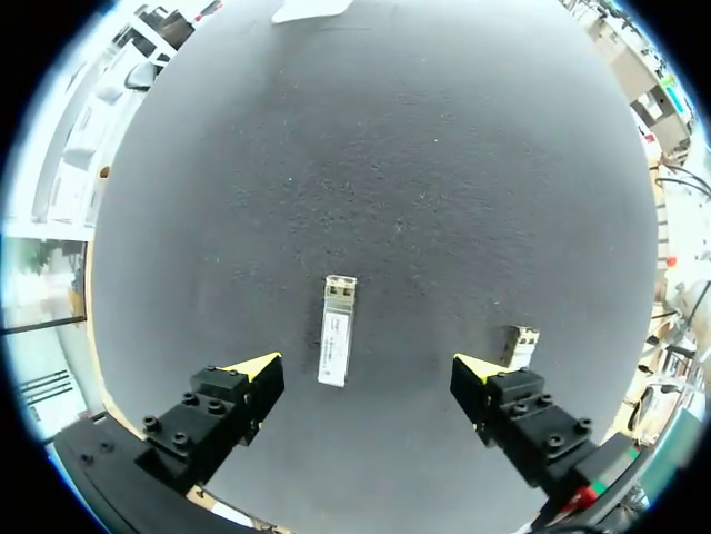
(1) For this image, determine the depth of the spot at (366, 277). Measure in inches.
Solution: It's about 4.4 in away.
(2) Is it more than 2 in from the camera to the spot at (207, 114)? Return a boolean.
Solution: True
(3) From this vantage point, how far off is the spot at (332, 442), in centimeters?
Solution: Maybe 11.3 cm.
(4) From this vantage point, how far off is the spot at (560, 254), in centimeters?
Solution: Its depth is about 10.4 cm.
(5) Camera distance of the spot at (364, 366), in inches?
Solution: About 4.4 in from the camera.
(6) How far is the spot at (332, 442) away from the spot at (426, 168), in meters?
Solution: Around 0.165 m.
